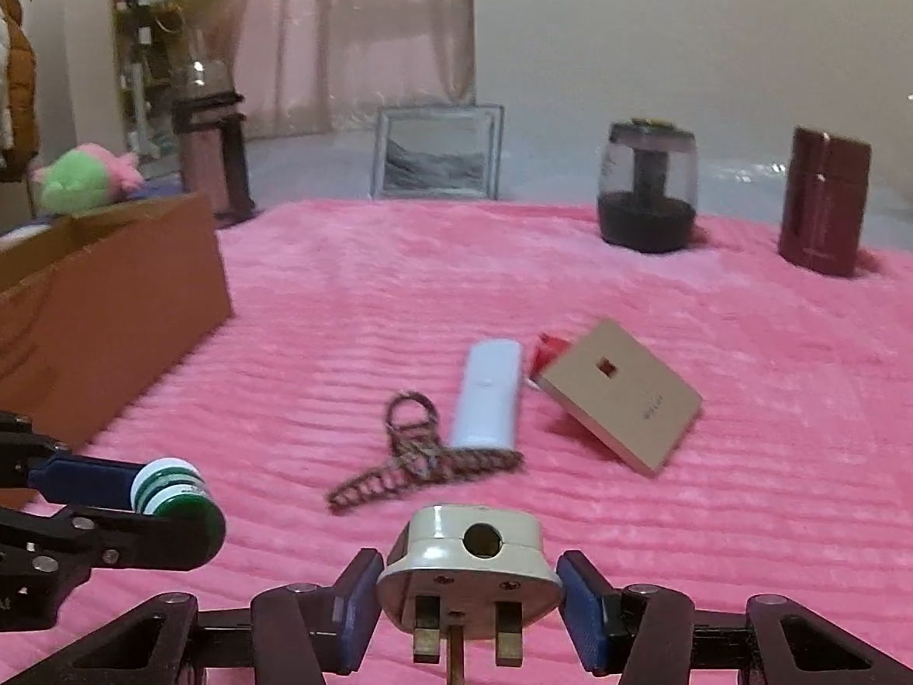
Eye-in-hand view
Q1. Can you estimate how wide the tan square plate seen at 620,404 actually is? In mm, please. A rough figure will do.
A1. 88

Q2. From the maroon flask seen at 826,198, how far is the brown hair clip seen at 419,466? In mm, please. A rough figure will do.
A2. 611

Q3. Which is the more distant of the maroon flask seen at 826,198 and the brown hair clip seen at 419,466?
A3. maroon flask

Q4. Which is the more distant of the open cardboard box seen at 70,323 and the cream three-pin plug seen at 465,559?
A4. open cardboard box

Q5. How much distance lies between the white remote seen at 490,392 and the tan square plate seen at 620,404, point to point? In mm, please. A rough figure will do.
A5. 82

